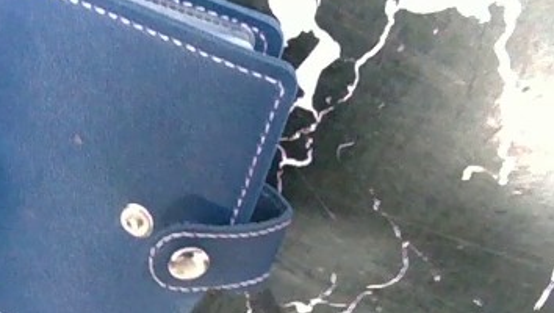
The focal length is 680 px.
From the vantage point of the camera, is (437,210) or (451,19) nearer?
(451,19)

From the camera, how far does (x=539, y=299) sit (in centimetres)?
18.0

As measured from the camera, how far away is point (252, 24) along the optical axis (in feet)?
0.512

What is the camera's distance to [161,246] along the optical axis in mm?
151

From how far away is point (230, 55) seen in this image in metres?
0.142

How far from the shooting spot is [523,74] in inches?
6.12

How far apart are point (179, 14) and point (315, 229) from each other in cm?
6.7

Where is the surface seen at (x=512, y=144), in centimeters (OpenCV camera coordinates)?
(5.5, -0.2, 16.3)

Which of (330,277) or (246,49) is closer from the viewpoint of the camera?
(246,49)

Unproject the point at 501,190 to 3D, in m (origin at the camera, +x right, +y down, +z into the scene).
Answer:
(0.055, 0.008, 0.168)

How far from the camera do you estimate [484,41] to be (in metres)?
0.154

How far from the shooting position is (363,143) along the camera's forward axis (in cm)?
16.9

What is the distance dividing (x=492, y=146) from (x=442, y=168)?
0.013 m

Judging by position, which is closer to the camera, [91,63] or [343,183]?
[91,63]

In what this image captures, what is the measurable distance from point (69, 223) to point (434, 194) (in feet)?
0.304

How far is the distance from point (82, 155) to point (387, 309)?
0.093m

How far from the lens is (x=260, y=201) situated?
16.6 cm

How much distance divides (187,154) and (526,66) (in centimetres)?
7.8

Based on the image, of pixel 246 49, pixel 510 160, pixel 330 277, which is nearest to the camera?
pixel 246 49

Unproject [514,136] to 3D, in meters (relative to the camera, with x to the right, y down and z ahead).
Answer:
(0.055, -0.004, 0.162)

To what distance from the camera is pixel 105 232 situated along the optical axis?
0.169m

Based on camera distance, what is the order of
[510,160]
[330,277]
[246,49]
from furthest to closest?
[330,277], [510,160], [246,49]
